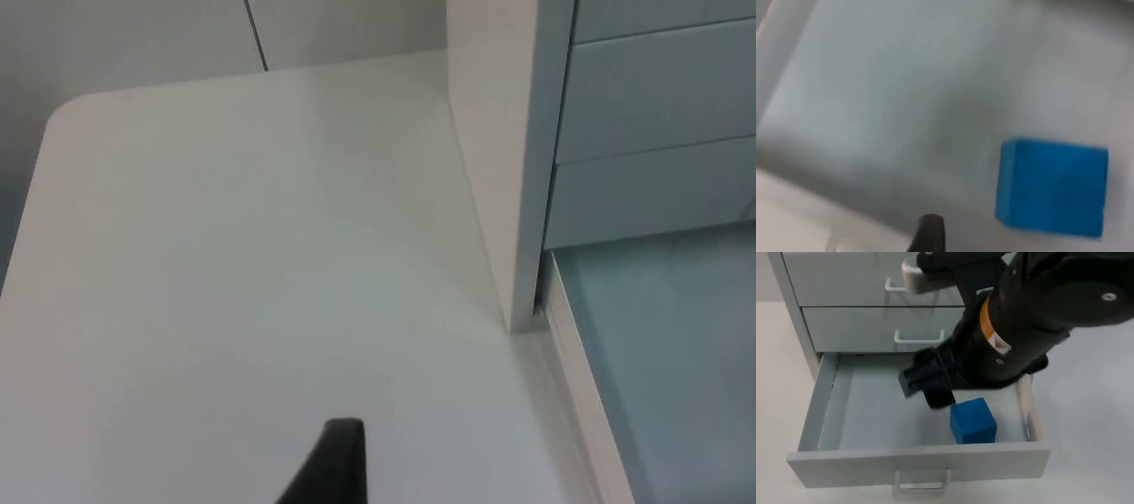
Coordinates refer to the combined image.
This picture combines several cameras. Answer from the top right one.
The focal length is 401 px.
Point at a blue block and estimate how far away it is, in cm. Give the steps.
Position in the image: (1053, 187)
Endpoints: (1047, 232), (1056, 142)
Size in pixels = √((1056 − 1047)² + (232 − 142)²) = 90 px
True size ≈ 5.0 cm
Distance = focal length × true size ÷ size in pixels = 401 × 5.0 ÷ 90 = 22.3 cm
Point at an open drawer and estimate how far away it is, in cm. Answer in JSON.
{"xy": [875, 83], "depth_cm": 28.2}
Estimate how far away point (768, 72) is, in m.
0.284
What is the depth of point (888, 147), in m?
0.274
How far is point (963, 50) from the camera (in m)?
0.287
